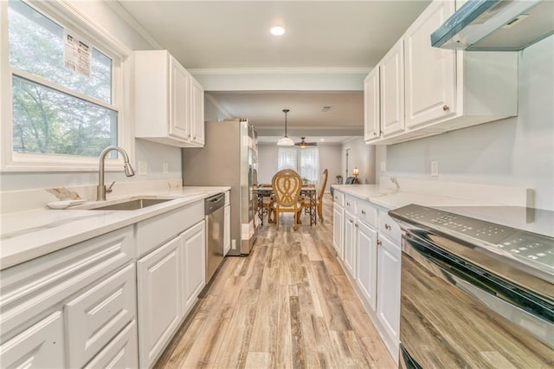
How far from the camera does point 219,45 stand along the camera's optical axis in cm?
241

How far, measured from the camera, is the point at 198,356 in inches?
54.4

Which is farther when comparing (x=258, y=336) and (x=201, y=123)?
(x=201, y=123)

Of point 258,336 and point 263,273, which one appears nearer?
point 258,336

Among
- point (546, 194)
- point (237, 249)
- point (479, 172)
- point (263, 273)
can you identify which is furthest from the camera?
point (237, 249)

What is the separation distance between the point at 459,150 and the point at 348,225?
109 centimetres

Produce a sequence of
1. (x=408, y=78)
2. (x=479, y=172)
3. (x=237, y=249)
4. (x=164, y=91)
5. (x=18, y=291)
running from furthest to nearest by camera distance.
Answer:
(x=237, y=249)
(x=164, y=91)
(x=408, y=78)
(x=479, y=172)
(x=18, y=291)

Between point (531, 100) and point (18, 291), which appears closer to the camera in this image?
point (18, 291)

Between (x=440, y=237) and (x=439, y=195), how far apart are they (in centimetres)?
114

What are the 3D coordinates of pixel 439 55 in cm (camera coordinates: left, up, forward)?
(-92, 73, 132)

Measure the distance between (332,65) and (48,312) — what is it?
10.3 ft

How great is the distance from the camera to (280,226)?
15.7ft

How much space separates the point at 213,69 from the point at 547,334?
3.36 meters

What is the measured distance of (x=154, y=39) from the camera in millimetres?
2324

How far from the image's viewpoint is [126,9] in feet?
6.21

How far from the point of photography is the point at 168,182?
102 inches

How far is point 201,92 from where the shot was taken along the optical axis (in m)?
2.78

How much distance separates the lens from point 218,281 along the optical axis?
7.72ft

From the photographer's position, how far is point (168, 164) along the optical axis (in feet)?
8.61

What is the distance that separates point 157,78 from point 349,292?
99.6 inches

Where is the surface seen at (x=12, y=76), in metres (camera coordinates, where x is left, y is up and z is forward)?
(1.30, 0.53, 1.14)

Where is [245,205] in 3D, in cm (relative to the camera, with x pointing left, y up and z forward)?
(42, -28, 310)

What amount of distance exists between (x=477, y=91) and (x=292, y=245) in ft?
9.23
